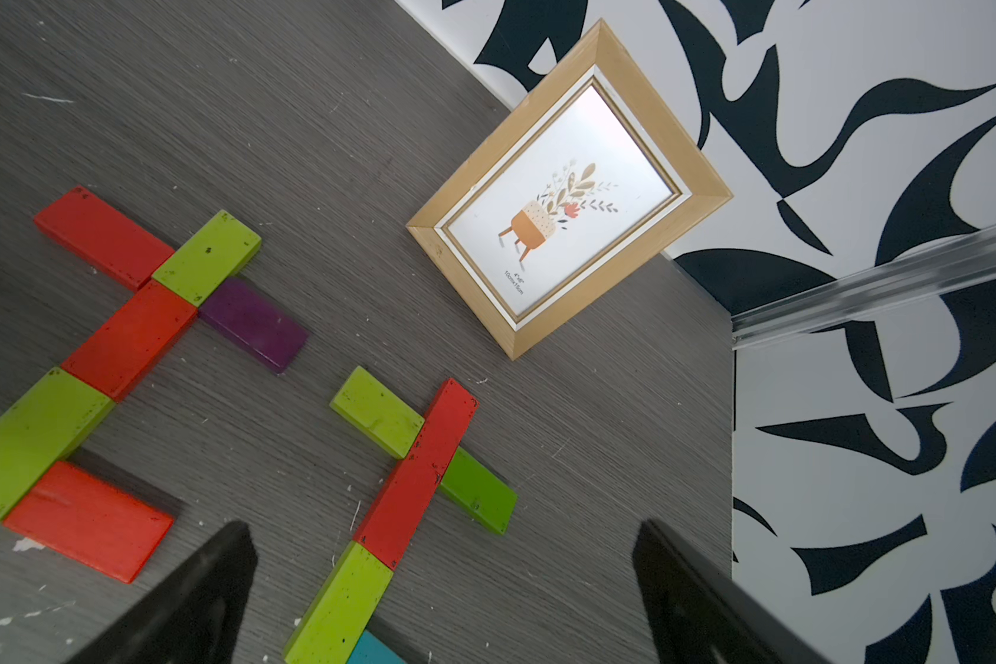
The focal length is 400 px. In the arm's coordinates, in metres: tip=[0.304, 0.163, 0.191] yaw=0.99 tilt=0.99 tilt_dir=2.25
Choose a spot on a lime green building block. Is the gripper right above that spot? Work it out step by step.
Lime green building block: pixel (321, 643)
Going straight down, the gripper lands at: (324, 528)
Error right in the picture ~ 0.004 m
Error up in the picture ~ -0.051 m
Picture right, in the arm's axes = (cos(yaw), sin(yaw)) = (cos(0.99), sin(0.99)) = (0.549, 0.836)
Picture up, in the arm's axes = (-sin(yaw), cos(yaw)) = (-0.836, 0.549)
Move = error right * picture right + error up * picture up = 0.004 * (0.549, 0.836) + (-0.051) * (-0.836, 0.549) = (0.045, -0.025) m
Target = tip + move = (0.304, 0.163) + (0.045, -0.025) = (0.349, 0.138) m
Length of the move = sqrt(0.045**2 + (-0.025)**2) = 0.051 m
Lined up (within 0.02 m)? 0.051 >= 0.02, so no
